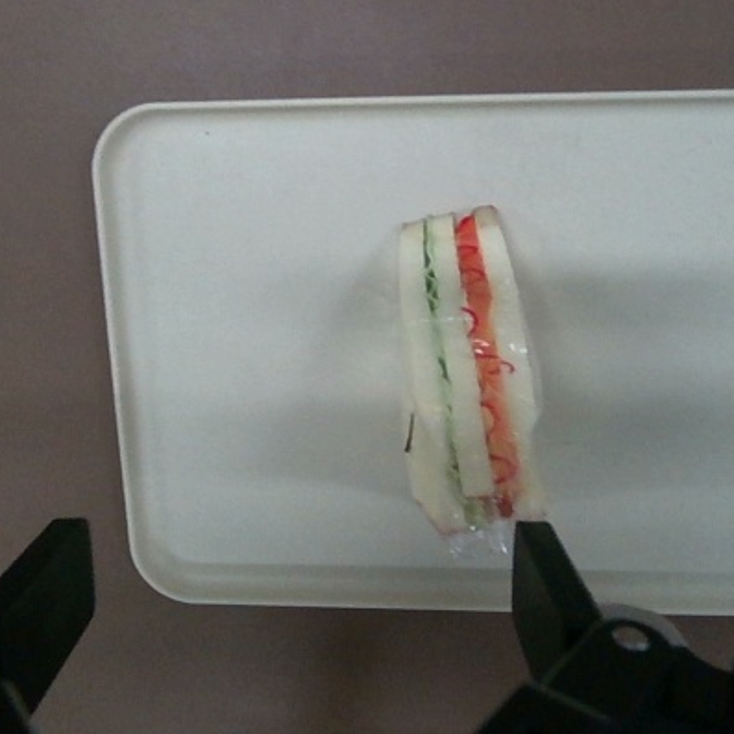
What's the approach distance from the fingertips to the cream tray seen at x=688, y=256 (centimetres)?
18.8cm
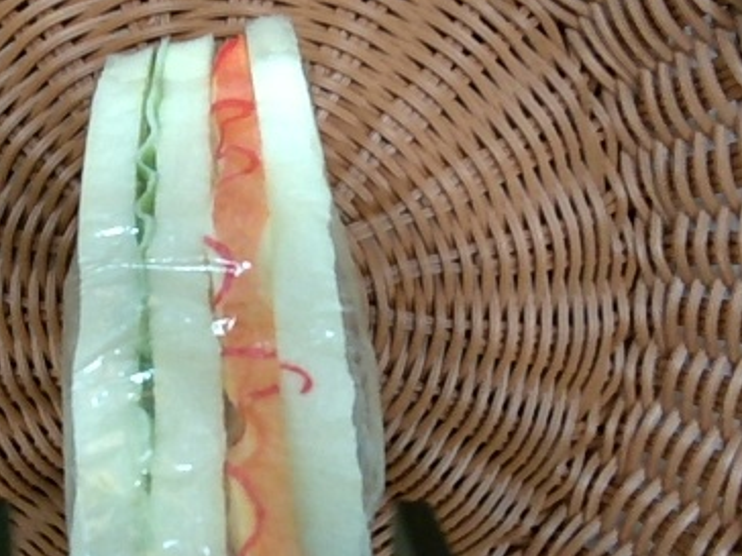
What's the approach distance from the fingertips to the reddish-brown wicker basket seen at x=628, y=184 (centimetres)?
5.6cm
